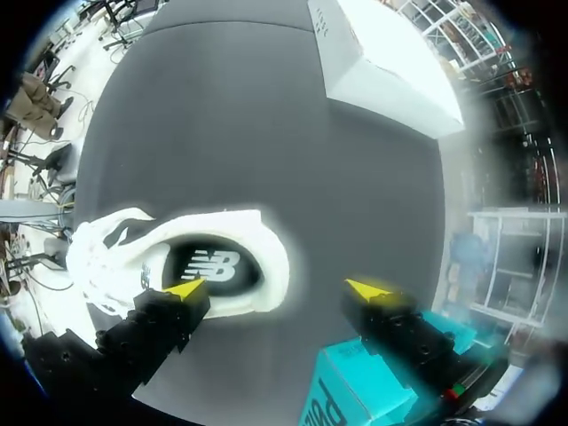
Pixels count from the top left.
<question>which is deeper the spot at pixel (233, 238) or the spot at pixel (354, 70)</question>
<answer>The spot at pixel (354, 70)</answer>
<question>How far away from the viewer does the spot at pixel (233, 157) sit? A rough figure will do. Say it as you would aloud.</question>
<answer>Twenty-one centimetres</answer>
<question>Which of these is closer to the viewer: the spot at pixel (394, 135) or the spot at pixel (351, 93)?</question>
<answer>The spot at pixel (351, 93)</answer>
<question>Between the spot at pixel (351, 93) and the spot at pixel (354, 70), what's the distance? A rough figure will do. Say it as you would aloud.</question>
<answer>Five centimetres</answer>
